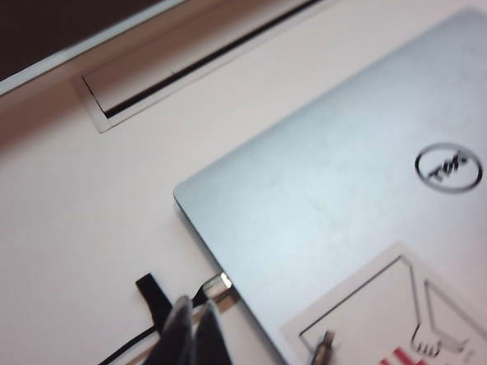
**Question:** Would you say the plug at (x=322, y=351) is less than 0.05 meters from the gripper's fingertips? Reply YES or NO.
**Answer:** NO

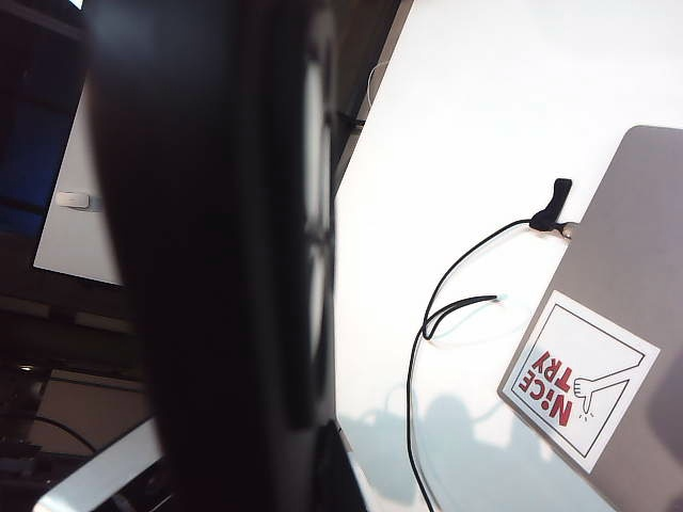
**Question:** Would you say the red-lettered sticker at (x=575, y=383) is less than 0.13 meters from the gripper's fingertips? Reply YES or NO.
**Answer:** NO

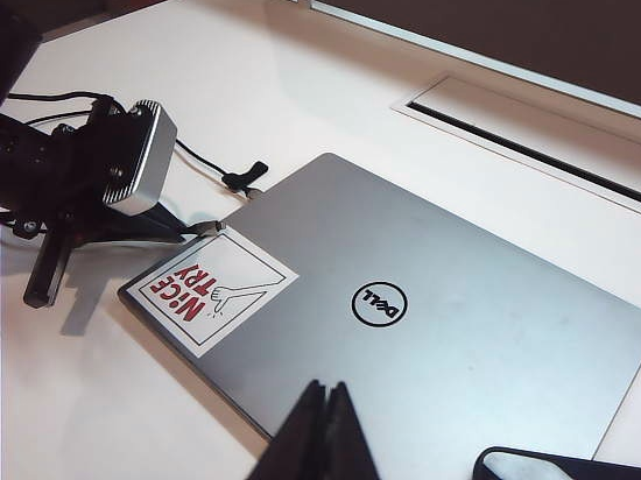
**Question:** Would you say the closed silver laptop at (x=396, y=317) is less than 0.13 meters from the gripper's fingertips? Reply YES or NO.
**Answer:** NO

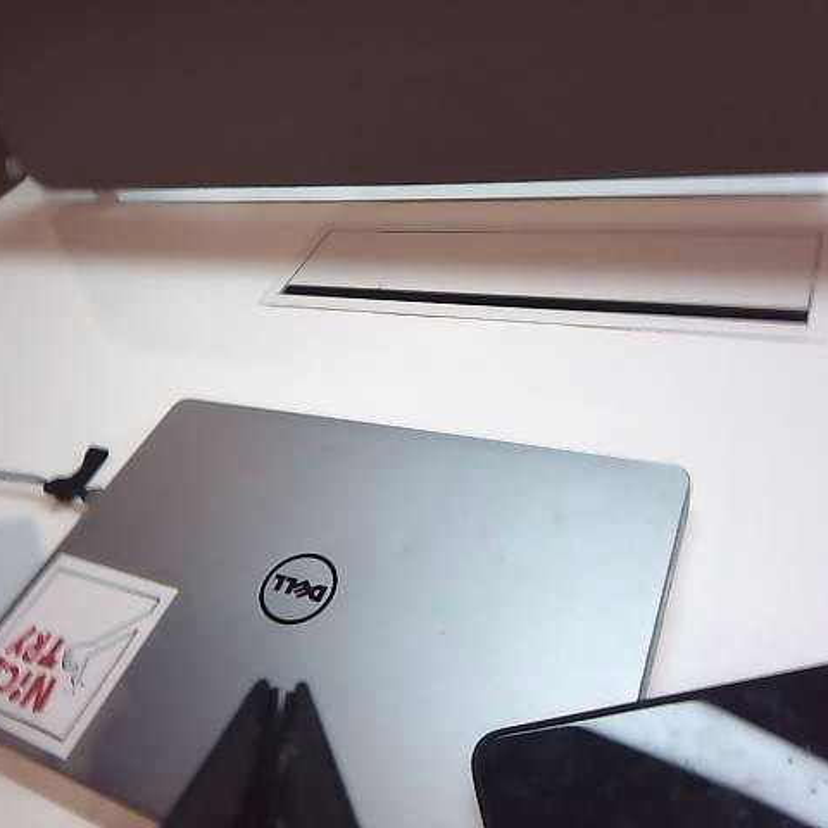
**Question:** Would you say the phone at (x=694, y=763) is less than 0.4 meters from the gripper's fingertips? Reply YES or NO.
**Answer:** YES

